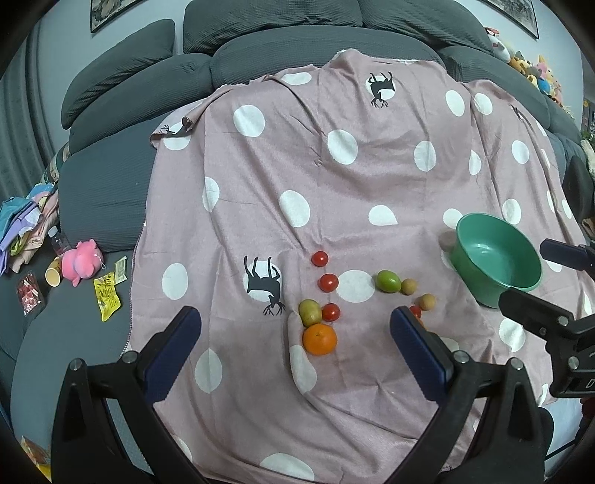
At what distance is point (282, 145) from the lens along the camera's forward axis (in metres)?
0.422

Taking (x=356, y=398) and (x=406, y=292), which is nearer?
(x=356, y=398)

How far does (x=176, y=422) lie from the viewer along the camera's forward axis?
0.670ft

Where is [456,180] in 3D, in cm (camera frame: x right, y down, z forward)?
(41.5, -16.5, 47.3)

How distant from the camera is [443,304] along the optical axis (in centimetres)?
30.6

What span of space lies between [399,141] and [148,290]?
59.2 cm

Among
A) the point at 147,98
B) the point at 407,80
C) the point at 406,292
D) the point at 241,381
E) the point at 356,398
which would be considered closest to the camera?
the point at 356,398

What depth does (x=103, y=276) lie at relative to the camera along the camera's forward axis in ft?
1.401

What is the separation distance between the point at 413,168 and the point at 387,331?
13.81 inches

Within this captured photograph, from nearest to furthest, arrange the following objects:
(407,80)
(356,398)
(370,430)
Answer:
(370,430) → (356,398) → (407,80)

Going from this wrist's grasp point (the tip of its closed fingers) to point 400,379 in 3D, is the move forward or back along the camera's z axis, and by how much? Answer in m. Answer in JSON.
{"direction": "forward", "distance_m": 0.086}

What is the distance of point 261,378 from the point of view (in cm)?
26.3

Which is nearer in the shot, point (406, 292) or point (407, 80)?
point (406, 292)

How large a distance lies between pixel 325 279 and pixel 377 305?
0.315 ft

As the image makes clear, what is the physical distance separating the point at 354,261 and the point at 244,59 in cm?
58.0

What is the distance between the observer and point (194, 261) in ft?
1.287

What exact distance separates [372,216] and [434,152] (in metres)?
0.220

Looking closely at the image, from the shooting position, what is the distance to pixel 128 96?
456mm

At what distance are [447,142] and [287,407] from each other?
60.4 centimetres

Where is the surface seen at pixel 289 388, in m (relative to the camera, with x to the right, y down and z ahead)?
(-0.011, 0.184, 0.249)

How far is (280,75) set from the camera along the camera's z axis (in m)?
0.414

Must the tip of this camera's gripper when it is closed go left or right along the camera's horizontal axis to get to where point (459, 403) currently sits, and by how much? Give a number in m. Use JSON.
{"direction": "right", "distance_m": 0.048}

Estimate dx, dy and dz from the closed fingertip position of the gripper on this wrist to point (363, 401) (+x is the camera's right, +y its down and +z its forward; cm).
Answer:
(7.7, 14.9, 8.0)

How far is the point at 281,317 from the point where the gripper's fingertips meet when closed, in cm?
23.3

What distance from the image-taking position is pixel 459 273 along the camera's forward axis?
0.316 m

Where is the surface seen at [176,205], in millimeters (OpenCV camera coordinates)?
(-249, -77, 415)
